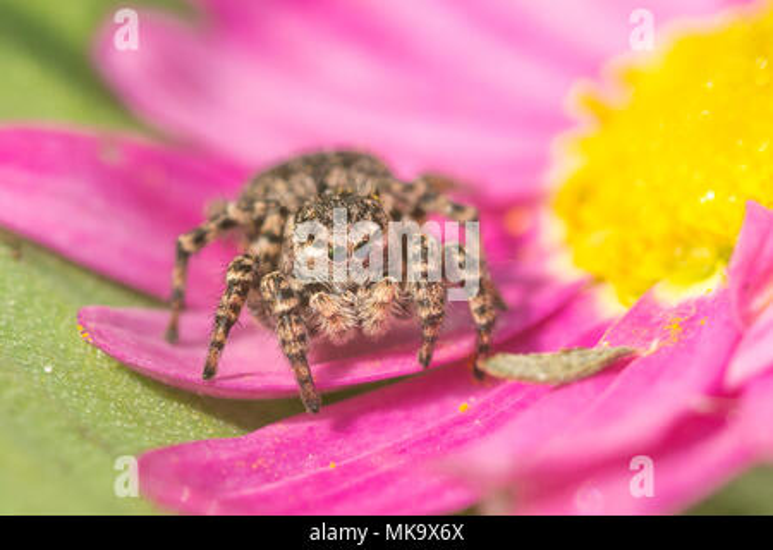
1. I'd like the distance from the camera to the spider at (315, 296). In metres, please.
The estimated depth of the spider at (315, 296) from the camera is 0.035 m.
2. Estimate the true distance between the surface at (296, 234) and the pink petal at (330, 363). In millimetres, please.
Taking depth into account, the surface at (296, 234) and the pink petal at (330, 363) are 3 mm apart.
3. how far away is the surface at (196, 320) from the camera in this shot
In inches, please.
Measured from the camera, the surface at (196, 320) is 1.5 in away.
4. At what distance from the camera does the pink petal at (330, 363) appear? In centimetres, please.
The camera is separated from the pink petal at (330, 363) by 3.6 cm.
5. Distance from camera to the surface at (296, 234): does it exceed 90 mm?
No
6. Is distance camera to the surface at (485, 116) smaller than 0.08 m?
Yes
